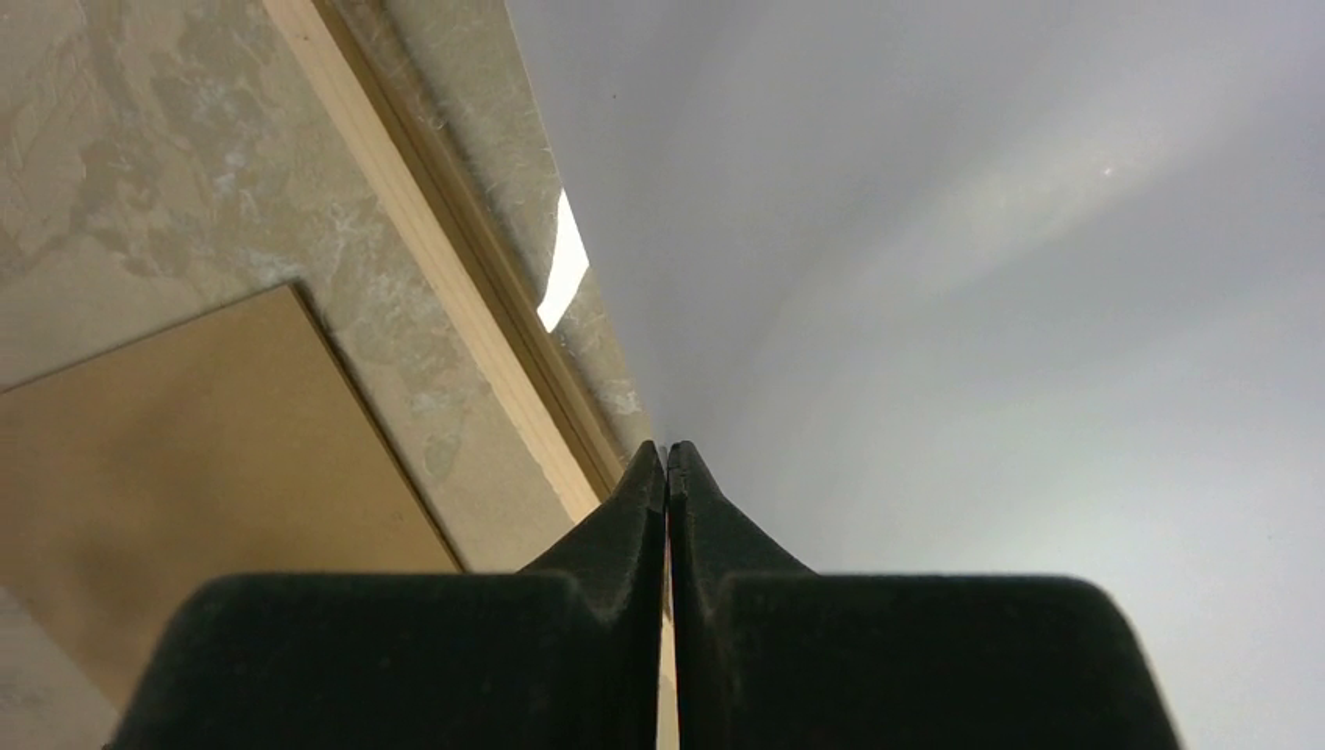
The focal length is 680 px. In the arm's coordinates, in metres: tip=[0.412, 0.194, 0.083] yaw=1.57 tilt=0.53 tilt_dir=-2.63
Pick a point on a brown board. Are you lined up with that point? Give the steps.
Brown board: pixel (200, 467)
Spot straight below the gripper: (731, 344)
Error right in the picture: about -0.231 m
Error up in the picture: about -0.080 m
Picture right, in the arm's axes = (cos(yaw), sin(yaw)) = (cos(1.57), sin(1.57)) = (0.001, 1.000)
Picture up, in the arm's axes = (-sin(yaw), cos(yaw)) = (-1.000, 0.001)
Move = error right * picture right + error up * picture up = -0.231 * (0.001, 1.000) + (-0.080) * (-1.000, 0.001) = (0.080, -0.231) m
New position = tip + move = (0.412, 0.194) + (0.080, -0.231) = (0.492, -0.037) m
Length of the move = sqrt(0.080^2 + (-0.231)^2) = 0.244 m
Lined up (within 0.02 m)? 0.244 >= 0.02, so no
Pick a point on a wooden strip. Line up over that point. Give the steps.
Wooden strip: pixel (416, 172)
Spot straight below the gripper: (731, 344)
Error right in the picture: about -0.088 m
Error up in the picture: about 0.050 m
Picture right, in the arm's axes = (cos(yaw), sin(yaw)) = (cos(1.57), sin(1.57)) = (0.001, 1.000)
Picture up, in the arm's axes = (-sin(yaw), cos(yaw)) = (-1.000, 0.001)
Move = error right * picture right + error up * picture up = -0.088 * (0.001, 1.000) + 0.050 * (-1.000, 0.001) = (-0.050, -0.088) m
New position = tip + move = (0.412, 0.194) + (-0.050, -0.088) = (0.362, 0.106) m
Length of the move = sqrt((-0.050)^2 + (-0.088)^2) = 0.101 m
Lined up before moving (within 0.02 m)? 0.101 >= 0.02, so no
